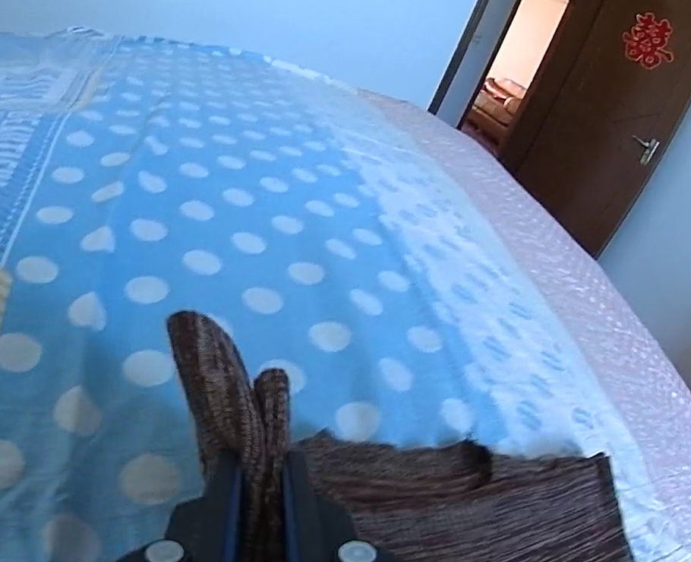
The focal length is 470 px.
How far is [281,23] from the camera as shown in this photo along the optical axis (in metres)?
1.796

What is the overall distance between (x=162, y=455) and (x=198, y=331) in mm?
129

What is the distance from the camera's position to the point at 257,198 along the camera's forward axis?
469 mm

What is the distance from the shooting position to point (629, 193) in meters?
2.070

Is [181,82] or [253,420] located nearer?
[253,420]

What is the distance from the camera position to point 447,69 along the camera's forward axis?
7.185 ft

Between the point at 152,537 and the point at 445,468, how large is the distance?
18.8 centimetres

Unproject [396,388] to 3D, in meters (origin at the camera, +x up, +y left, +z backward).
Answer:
(-0.076, -0.038, -0.330)

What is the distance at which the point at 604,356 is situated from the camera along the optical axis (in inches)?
21.52

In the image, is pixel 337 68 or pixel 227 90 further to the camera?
pixel 337 68

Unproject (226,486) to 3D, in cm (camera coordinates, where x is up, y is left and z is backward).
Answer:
(-4.4, 2.5, -9.0)

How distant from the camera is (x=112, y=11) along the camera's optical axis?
1.496 m

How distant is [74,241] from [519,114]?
2.990 meters

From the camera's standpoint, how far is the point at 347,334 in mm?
353

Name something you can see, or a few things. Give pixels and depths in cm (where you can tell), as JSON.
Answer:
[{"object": "brown door", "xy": [631, 109]}, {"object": "blue polka-dot sheet", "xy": [213, 223], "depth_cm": 40.4}]

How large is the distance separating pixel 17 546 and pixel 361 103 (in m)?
1.059

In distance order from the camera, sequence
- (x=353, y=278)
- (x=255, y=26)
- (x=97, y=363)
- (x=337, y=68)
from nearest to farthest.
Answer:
(x=97, y=363)
(x=353, y=278)
(x=255, y=26)
(x=337, y=68)

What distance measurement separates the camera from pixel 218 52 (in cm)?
100.9
